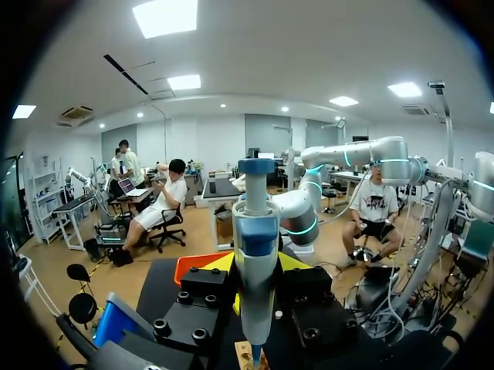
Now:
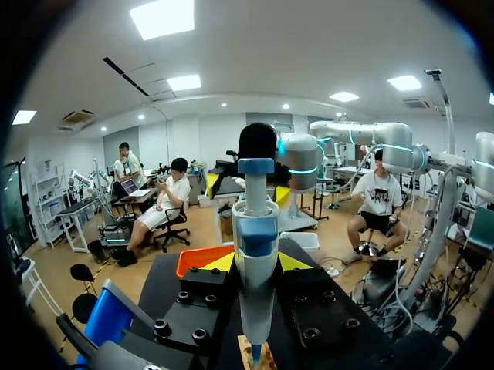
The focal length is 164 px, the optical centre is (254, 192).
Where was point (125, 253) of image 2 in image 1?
[121, 252]
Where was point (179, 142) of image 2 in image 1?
[177, 141]
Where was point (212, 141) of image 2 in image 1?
[210, 141]
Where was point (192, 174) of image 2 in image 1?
[189, 174]
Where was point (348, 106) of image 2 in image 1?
[347, 111]
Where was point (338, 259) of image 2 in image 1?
[332, 264]
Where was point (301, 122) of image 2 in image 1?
[299, 125]
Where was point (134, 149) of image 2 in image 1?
[133, 146]
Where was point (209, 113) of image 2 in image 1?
[208, 113]
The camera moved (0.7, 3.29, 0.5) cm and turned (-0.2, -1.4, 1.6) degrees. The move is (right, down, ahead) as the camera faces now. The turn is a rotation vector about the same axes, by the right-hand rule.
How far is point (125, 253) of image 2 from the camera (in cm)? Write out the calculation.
Match in image 1: (121, 252)
Lens distortion: too large to triangulate
Estimated depth ≈ 149.1 cm
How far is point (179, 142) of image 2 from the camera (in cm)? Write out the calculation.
Match in image 1: (177, 141)
Lens distortion: too large to triangulate
Estimated depth ≈ 449.6 cm
